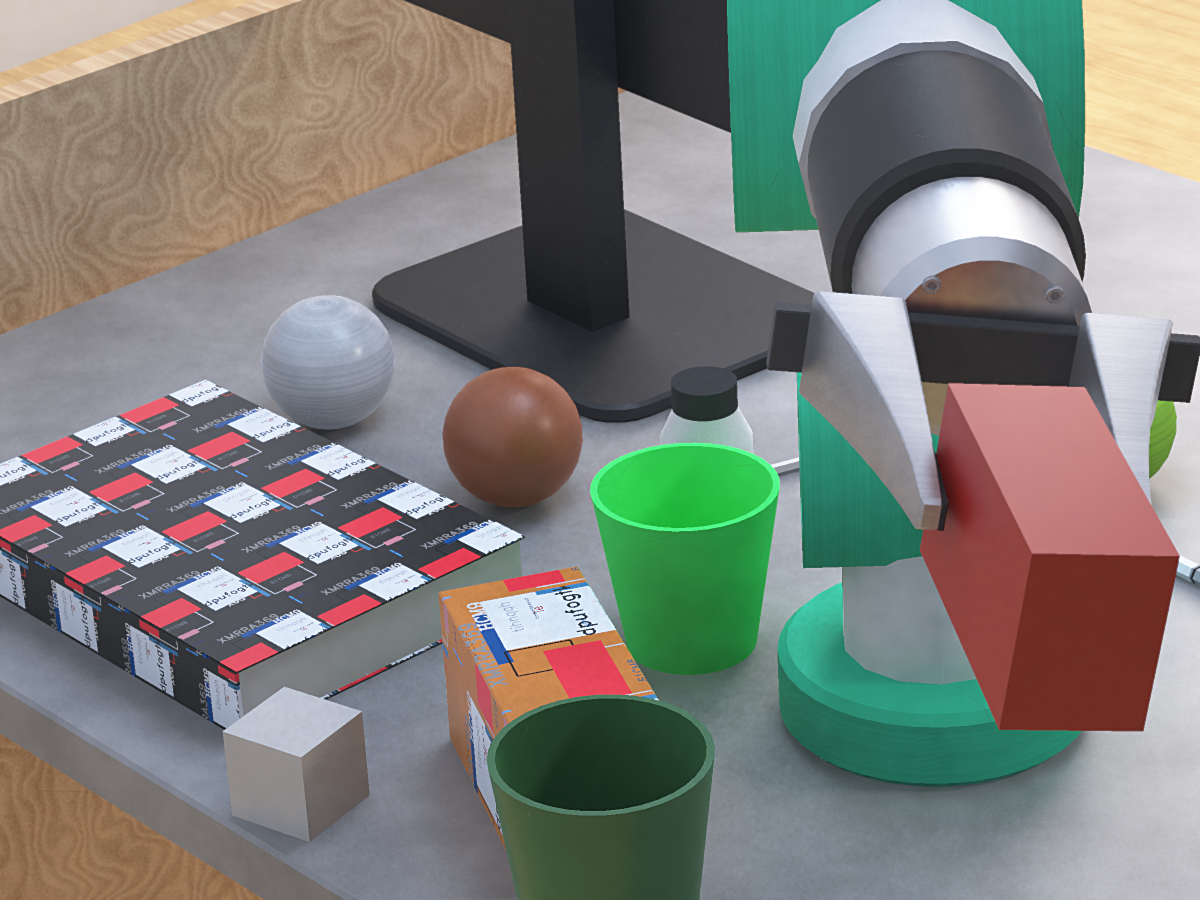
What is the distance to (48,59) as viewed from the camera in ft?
15.38

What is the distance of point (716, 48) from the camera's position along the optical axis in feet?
5.82

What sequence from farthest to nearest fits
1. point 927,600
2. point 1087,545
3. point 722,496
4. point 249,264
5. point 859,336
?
point 249,264 > point 722,496 > point 927,600 > point 859,336 > point 1087,545

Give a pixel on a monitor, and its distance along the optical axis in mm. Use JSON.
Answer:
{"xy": [574, 217], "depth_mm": 1869}

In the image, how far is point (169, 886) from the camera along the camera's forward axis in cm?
221.1

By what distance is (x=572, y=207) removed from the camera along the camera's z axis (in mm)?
1867

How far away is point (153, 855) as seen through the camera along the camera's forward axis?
219.3cm

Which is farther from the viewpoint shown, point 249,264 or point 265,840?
point 249,264

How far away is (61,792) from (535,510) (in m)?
0.51

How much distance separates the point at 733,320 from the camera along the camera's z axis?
1.89 m

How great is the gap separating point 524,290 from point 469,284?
32 millimetres

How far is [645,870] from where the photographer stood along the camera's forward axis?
1.33 m

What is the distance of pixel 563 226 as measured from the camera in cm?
187.9

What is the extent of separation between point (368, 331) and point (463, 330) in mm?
110

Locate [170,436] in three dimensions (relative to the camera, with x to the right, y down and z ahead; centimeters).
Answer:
(-20.6, -0.6, 175.3)

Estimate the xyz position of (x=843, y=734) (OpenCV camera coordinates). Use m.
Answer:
(0.101, 0.117, 1.507)

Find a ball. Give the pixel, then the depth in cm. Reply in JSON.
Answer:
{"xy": [327, 362], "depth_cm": 178.6}

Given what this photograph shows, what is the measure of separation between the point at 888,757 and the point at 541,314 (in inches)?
18.94

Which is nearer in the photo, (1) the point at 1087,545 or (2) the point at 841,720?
(1) the point at 1087,545
